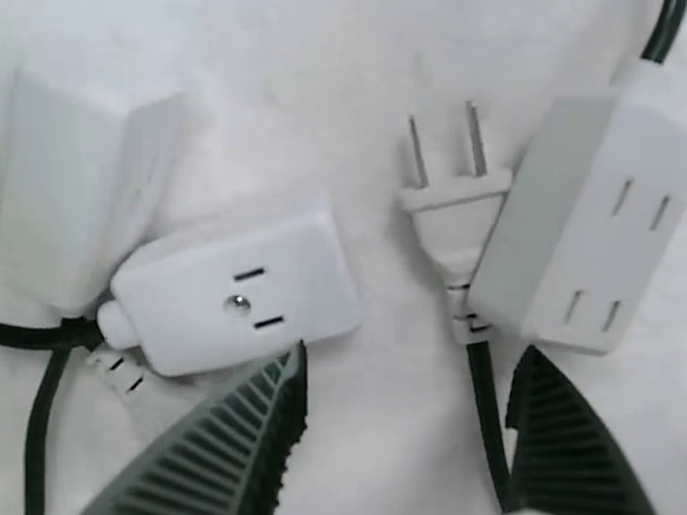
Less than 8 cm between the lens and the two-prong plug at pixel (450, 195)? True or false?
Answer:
False
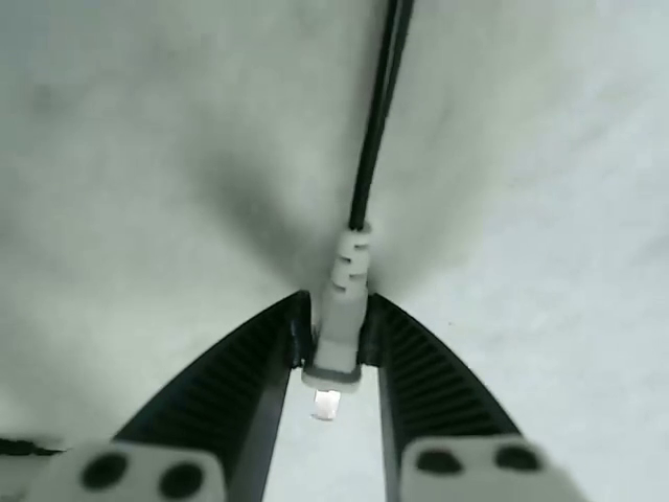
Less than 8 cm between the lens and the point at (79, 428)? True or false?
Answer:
False
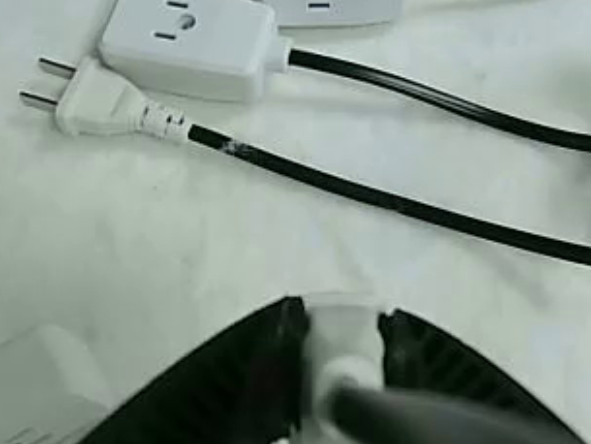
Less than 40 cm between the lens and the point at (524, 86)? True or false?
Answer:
True
